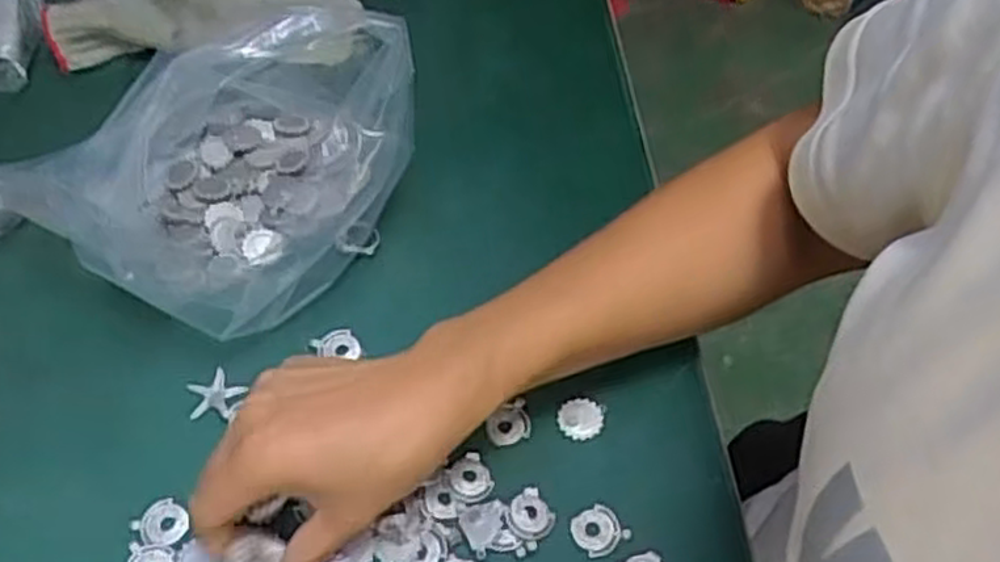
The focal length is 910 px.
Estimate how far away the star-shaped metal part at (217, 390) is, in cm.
44.8
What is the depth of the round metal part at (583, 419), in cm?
43.7
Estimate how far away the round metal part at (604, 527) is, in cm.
40.5
